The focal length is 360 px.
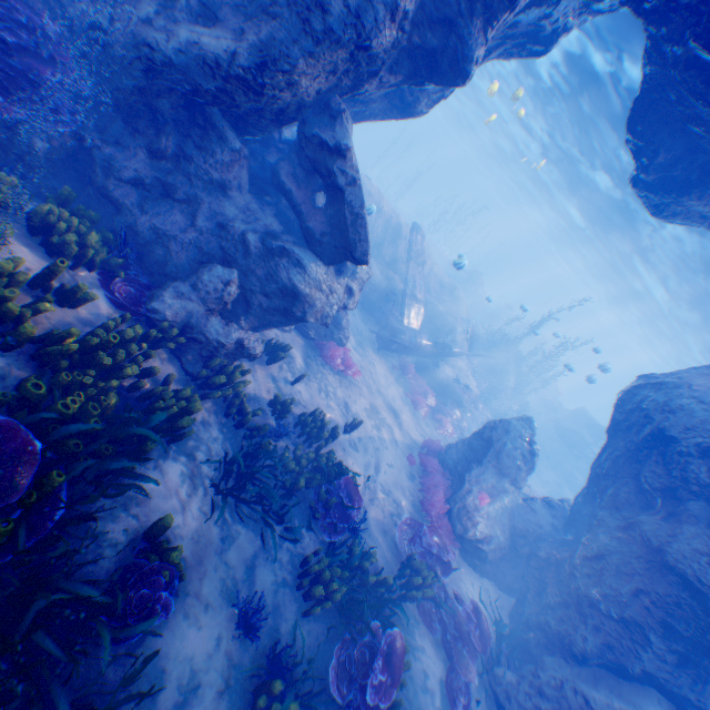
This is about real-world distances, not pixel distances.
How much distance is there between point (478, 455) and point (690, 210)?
879 centimetres

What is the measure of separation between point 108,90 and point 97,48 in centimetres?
79

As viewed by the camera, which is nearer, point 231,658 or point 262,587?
point 231,658

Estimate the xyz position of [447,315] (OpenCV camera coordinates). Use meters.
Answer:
(5.75, -2.45, 22.05)

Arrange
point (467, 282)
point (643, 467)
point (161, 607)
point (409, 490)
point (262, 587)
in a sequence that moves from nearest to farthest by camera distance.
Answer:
point (161, 607) < point (262, 587) < point (643, 467) < point (409, 490) < point (467, 282)

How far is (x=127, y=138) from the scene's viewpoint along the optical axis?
6.76 m

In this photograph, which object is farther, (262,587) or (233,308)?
(233,308)

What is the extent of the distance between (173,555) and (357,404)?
787 centimetres

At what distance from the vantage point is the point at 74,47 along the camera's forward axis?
6430mm

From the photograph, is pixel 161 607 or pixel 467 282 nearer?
pixel 161 607

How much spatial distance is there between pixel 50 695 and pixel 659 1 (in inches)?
447

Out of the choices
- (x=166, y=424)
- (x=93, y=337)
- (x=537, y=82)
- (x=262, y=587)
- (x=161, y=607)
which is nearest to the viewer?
(x=161, y=607)

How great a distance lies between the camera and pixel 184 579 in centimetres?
480

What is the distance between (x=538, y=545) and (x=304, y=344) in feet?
31.7

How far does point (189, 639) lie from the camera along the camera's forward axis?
15.3 feet

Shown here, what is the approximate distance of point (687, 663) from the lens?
6.86 metres

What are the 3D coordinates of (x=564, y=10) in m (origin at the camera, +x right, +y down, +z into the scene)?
(4.10, -6.76, 6.96)

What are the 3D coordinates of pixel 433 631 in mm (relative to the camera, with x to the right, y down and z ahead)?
(1809, 6402, 8211)

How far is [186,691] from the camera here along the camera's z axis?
4.44m

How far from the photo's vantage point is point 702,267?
17484mm

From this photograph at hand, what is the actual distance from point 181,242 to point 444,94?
7.98m

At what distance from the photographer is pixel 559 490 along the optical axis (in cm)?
2473

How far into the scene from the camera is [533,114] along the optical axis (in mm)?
22453
